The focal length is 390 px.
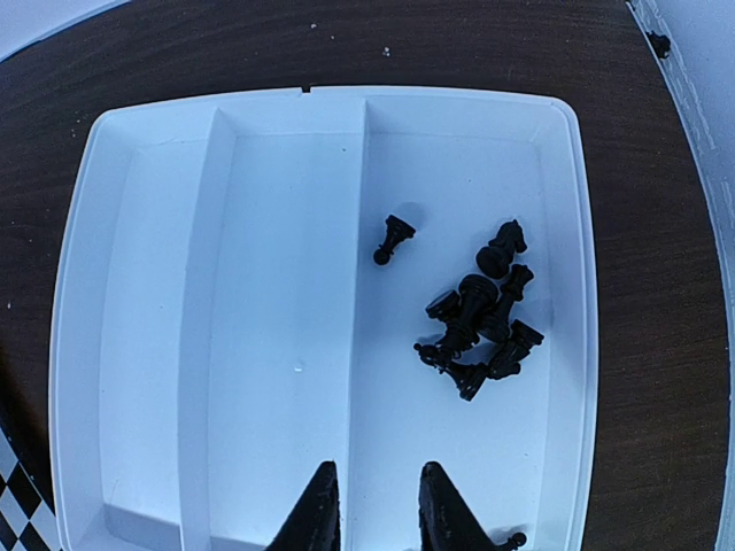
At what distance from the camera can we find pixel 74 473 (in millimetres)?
155

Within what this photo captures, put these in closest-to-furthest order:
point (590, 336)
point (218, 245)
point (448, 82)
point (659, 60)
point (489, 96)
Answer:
point (590, 336), point (489, 96), point (218, 245), point (448, 82), point (659, 60)

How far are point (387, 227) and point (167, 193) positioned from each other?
0.443ft

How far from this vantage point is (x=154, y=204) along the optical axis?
20.9 centimetres

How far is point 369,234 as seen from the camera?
19.9 centimetres

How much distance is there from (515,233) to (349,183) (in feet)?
0.297

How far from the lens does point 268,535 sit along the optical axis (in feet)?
0.562

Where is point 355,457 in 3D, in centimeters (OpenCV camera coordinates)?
(-0.9, 9.2, 17.9)

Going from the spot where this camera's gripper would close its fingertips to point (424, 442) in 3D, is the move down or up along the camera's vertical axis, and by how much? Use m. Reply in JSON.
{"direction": "down", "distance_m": 0.029}

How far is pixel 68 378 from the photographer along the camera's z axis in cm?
16.4

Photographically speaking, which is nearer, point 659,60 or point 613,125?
point 613,125

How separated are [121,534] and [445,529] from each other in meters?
0.235

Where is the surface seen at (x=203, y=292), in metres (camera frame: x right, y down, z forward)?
(-0.087, 0.010, 0.188)

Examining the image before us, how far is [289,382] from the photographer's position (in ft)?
0.614

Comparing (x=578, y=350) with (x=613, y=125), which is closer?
(x=578, y=350)

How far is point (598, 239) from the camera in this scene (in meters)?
0.198

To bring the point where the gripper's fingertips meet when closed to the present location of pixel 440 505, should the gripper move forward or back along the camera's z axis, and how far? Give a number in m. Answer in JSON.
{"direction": "back", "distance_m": 0.023}

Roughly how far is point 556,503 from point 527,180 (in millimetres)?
170

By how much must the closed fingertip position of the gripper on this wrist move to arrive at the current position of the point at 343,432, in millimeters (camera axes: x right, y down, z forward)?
(-16, 24, 88)

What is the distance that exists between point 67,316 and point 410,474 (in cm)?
20.0

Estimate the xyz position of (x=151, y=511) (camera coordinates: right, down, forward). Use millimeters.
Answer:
(-131, 141, 174)

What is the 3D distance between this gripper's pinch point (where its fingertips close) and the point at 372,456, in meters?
0.094

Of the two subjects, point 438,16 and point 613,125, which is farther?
point 438,16

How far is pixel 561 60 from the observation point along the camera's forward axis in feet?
0.733

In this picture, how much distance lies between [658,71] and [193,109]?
1.092 ft

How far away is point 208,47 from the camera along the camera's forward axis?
23.7 cm

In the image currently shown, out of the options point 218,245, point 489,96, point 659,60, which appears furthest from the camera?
point 659,60
